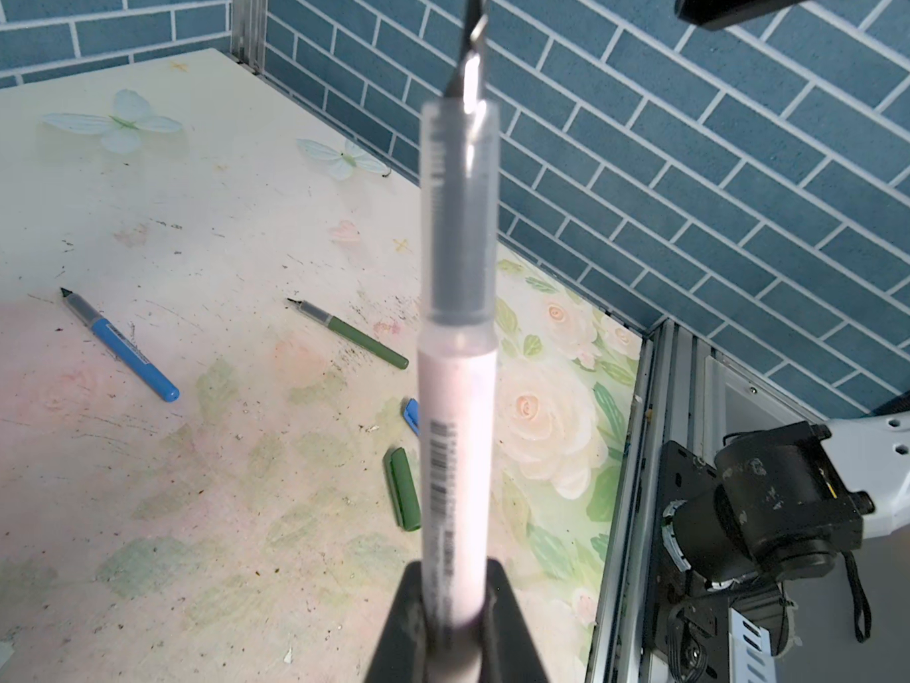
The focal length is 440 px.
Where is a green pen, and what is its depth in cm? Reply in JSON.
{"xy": [305, 307], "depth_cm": 41.3}
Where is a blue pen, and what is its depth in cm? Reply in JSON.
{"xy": [84, 310], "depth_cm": 33.5}
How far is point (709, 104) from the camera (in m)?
0.483
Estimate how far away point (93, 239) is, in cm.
37.9
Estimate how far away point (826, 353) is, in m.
0.576
